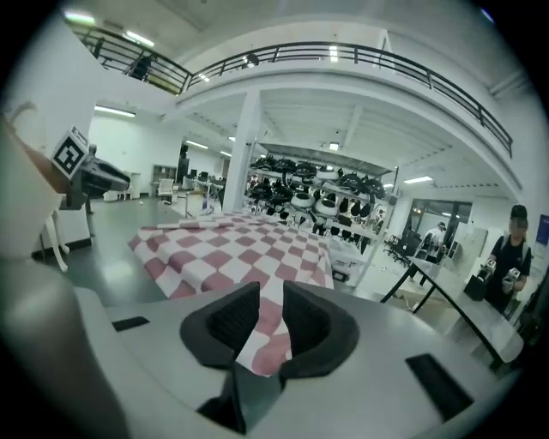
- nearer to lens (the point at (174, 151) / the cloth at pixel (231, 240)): The cloth at pixel (231, 240).
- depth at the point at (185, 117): 260 cm.
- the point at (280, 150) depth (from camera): 196 cm.
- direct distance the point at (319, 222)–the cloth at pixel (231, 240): 124 cm.
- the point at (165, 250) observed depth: 33 cm.
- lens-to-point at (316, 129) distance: 275 cm.
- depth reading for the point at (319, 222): 150 cm.
